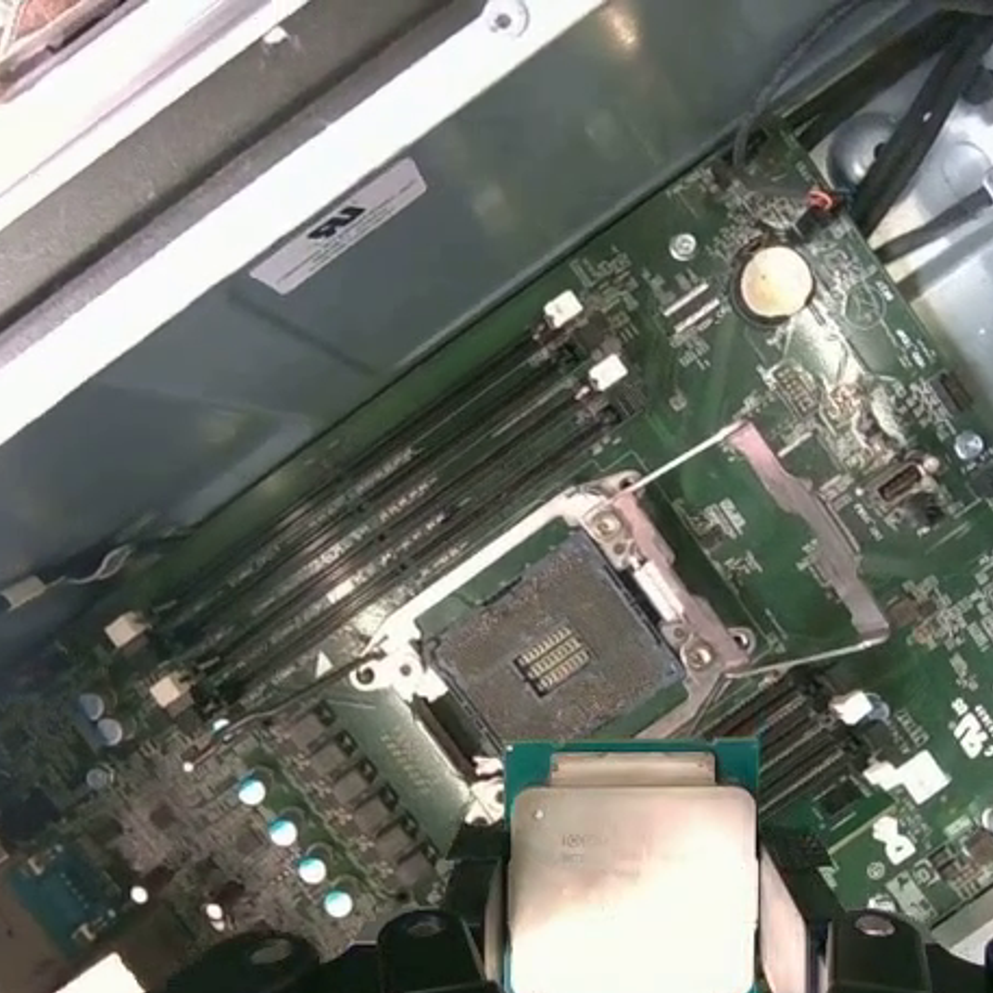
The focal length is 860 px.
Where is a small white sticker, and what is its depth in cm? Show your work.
Location: (398, 185)
Edges: (263, 284), (417, 171)
Apparent span = sqrt((417 - 263)^2 + (284 - 171)^2) = 191 px
Actual span ≈ 3.0 cm
Distance from the camera = focal length * actual span / apparent span = 860 * 3.0 / 191 = 13.5 cm
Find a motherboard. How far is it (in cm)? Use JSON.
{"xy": [694, 494], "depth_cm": 25.1}
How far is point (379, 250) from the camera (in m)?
0.155
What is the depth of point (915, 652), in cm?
25.6
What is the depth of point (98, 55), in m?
0.266
